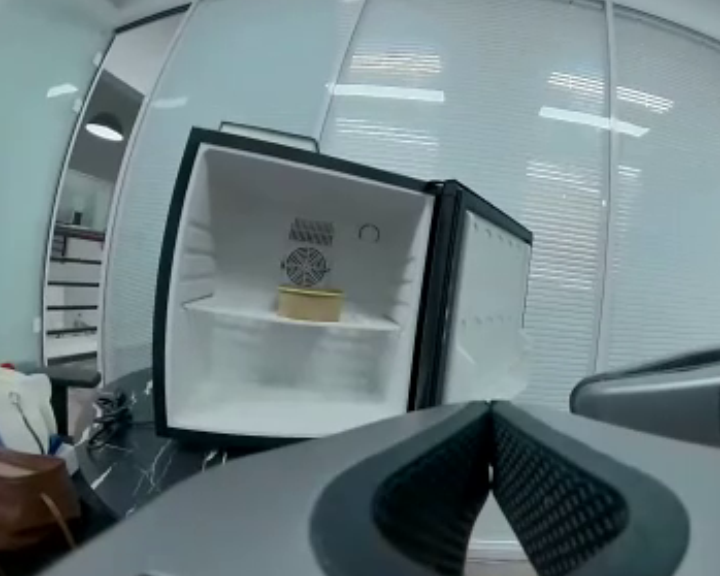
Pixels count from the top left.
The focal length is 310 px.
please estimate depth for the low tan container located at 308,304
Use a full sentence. The estimated depth of the low tan container located at 308,304 from the camera is 0.535m.
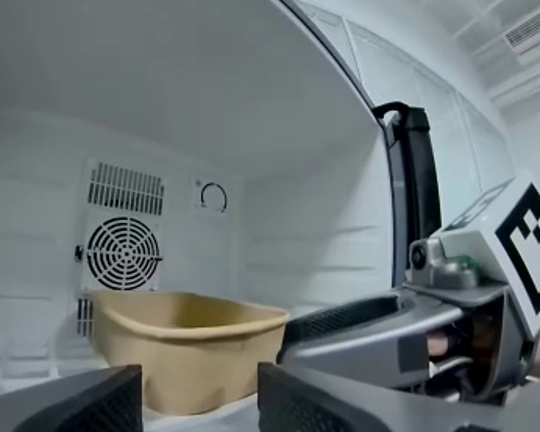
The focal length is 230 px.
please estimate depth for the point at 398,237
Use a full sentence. The estimated depth of the point at 398,237 from the camera is 0.240m.
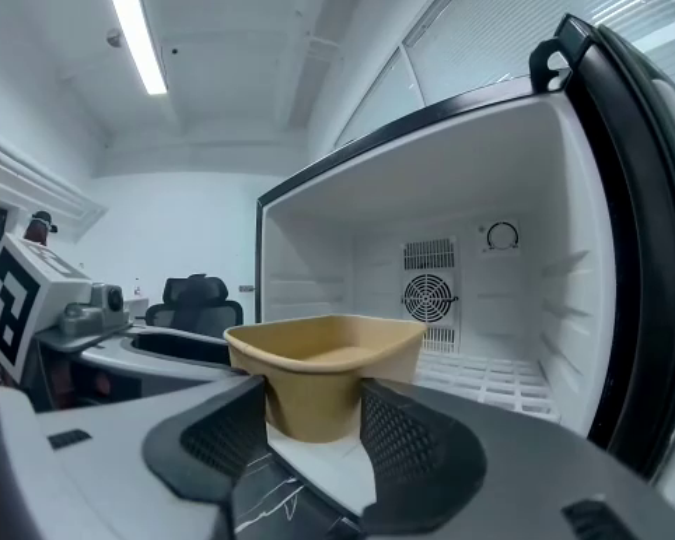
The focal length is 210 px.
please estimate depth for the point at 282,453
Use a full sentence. The estimated depth of the point at 282,453 from the camera is 0.274m.
